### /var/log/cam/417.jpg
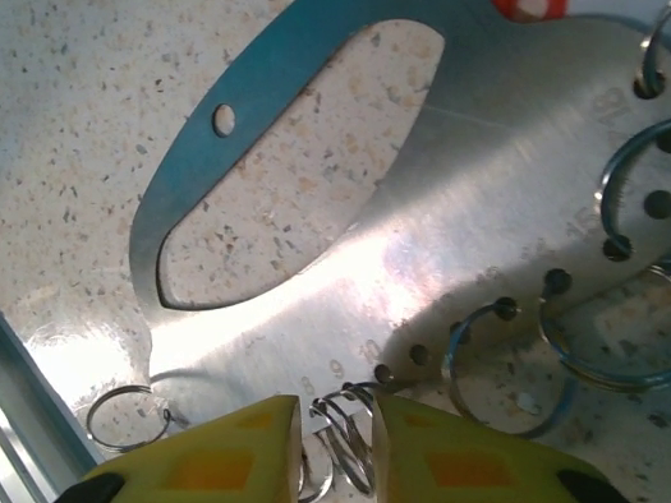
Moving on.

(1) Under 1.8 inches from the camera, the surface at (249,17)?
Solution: no
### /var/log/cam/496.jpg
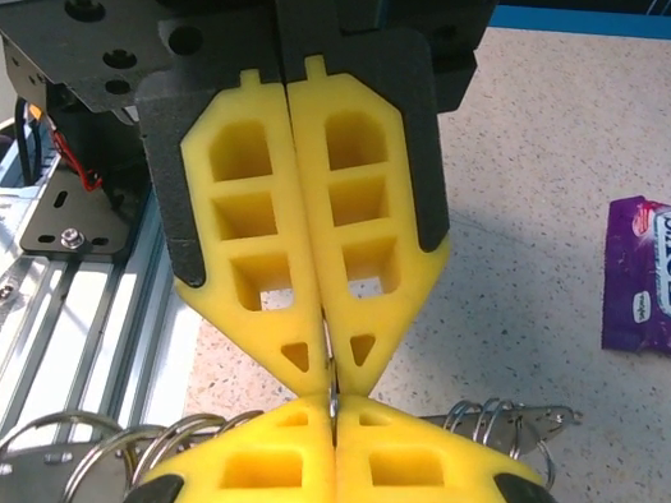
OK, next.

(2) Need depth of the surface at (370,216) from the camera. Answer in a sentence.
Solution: The distance from the camera to the surface at (370,216) comes out to 3.9 inches.
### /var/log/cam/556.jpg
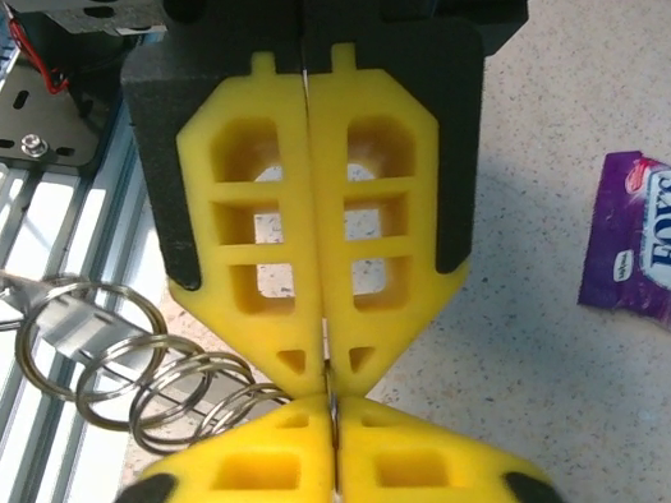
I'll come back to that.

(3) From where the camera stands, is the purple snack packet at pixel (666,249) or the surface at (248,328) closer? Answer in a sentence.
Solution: Out of the purple snack packet at pixel (666,249) and the surface at (248,328), closest to the camera is the surface at (248,328).
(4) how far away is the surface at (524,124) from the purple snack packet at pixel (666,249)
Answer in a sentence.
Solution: The purple snack packet at pixel (666,249) and the surface at (524,124) are 5.3 inches apart.
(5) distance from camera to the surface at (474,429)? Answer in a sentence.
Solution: Measured from the camera, the surface at (474,429) is 10.7 inches away.
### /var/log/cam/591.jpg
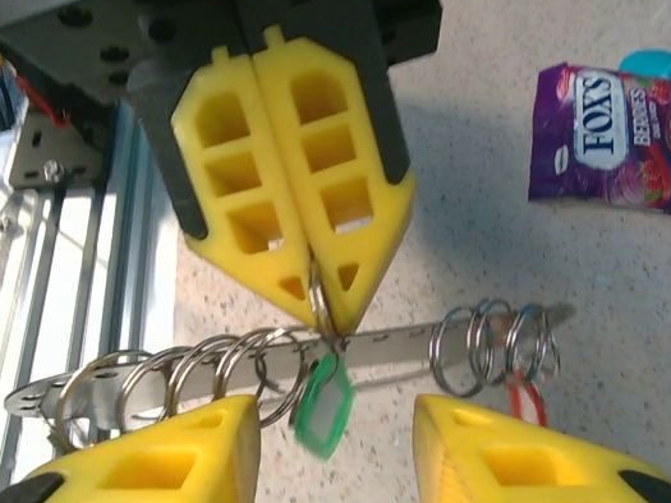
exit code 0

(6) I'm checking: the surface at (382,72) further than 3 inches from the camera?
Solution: yes
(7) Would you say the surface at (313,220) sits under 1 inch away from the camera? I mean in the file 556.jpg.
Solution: no
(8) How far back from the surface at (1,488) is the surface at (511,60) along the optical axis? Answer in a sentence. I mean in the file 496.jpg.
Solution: Behind the surface at (1,488), at a greater camera distance, sits the surface at (511,60), by 10.6 inches.
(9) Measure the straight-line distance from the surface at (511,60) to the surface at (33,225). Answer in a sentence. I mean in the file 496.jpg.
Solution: The distance separating the surface at (511,60) and the surface at (33,225) is roughly 18.3 inches.
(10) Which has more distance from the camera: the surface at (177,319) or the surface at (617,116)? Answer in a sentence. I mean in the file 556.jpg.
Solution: For the surface at (617,116) versus the surface at (177,319), the deeper object is the surface at (617,116).
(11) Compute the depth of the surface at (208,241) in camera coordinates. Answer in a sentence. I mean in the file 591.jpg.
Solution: From where the picture was taken, the surface at (208,241) is about 4.2 inches away.
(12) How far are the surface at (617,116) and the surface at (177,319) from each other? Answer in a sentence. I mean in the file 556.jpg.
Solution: The direct distance between the surface at (617,116) and the surface at (177,319) works out to 14.8 inches.
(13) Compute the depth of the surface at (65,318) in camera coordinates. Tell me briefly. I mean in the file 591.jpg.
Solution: The scene depth at the surface at (65,318) is 12.6 inches.
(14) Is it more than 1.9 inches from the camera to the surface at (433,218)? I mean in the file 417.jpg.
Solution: yes
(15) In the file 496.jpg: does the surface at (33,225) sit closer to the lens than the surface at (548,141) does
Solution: yes
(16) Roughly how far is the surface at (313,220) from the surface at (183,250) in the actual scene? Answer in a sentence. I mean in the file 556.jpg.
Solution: Measured point to point, the surface at (313,220) and the surface at (183,250) are 0.9 inches apart.
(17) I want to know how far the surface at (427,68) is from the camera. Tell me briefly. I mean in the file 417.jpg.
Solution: The depth of the surface at (427,68) is 3.7 inches.
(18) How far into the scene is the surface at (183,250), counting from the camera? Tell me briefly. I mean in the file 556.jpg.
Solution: The surface at (183,250) sits 3.2 inches from the camera.
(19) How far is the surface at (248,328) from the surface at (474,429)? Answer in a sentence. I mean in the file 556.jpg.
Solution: The direct distance between the surface at (248,328) and the surface at (474,429) works out to 8.7 inches.
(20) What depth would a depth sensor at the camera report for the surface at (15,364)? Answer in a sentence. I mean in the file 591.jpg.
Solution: Seen from the camera, the surface at (15,364) lies at a depth of 12.0 inches.
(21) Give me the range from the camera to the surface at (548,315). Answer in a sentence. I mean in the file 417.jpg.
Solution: Seen from the camera, the surface at (548,315) lies at a depth of 3.5 inches.
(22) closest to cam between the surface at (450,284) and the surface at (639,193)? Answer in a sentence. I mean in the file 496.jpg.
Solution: Between the surface at (639,193) and the surface at (450,284), the nearer to the camera turns out to be the surface at (450,284).
